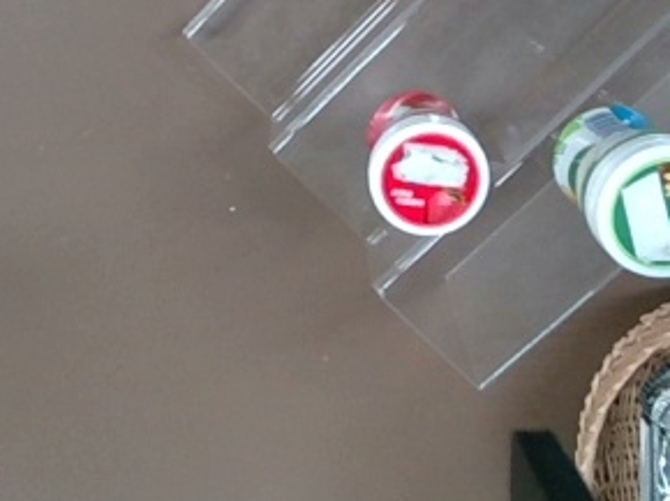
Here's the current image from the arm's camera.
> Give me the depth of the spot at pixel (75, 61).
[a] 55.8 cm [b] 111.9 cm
[a] 55.8 cm
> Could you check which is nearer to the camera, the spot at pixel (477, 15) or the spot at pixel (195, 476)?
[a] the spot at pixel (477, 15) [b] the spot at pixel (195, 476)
[a] the spot at pixel (477, 15)
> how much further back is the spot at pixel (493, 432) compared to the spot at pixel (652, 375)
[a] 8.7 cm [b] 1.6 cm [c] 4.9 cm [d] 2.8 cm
[a] 8.7 cm
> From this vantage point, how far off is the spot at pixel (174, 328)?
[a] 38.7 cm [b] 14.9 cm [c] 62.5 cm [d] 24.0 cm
[c] 62.5 cm
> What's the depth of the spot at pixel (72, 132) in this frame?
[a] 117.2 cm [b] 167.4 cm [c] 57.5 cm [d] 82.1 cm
[c] 57.5 cm
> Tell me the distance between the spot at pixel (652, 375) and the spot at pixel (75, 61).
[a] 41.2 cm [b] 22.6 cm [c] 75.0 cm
[a] 41.2 cm
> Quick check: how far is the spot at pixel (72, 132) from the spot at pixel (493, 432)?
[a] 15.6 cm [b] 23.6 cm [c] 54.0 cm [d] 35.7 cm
[d] 35.7 cm
